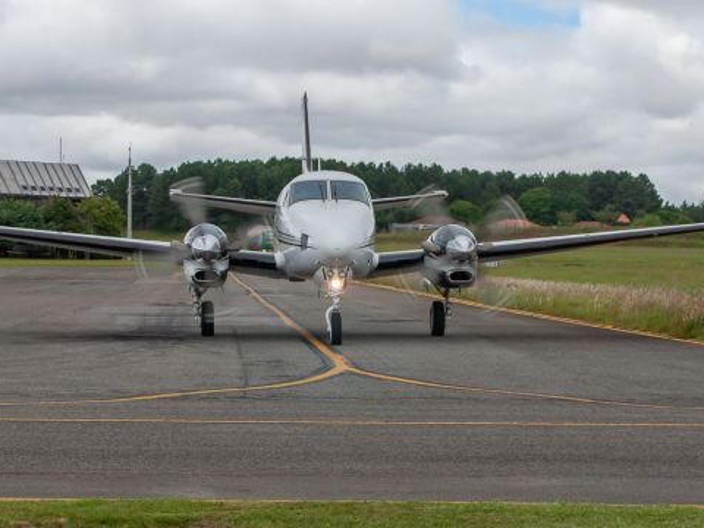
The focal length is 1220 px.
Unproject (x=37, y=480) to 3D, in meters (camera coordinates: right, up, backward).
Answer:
(-2.47, -1.70, -9.56)

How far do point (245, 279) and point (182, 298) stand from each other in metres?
25.0

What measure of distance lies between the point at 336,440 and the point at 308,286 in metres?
47.7

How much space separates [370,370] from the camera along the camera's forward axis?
62.3ft

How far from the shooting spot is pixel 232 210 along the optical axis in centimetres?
3074

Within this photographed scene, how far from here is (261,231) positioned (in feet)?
99.5

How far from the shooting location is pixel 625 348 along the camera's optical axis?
78.0 feet

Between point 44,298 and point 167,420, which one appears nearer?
point 167,420

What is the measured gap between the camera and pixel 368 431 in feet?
40.9

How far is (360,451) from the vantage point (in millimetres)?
11271

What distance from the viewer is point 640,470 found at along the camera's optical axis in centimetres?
1047

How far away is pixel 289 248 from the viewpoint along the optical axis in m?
25.5

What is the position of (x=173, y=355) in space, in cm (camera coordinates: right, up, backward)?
(-312, -160, -2136)

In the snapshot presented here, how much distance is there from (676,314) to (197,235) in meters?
11.3

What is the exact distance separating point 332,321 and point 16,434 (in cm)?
1223

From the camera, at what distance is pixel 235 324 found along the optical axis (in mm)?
30372

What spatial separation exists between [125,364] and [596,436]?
9464 mm

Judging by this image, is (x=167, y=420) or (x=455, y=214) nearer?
(x=167, y=420)

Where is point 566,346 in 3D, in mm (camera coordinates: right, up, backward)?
(4195, -1619, -24041)

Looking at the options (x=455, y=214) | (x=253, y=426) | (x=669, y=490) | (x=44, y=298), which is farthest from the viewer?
(x=44, y=298)

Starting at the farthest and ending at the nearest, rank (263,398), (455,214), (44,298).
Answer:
1. (44,298)
2. (455,214)
3. (263,398)

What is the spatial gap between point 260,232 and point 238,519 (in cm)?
2220

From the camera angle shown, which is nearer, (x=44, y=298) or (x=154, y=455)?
(x=154, y=455)
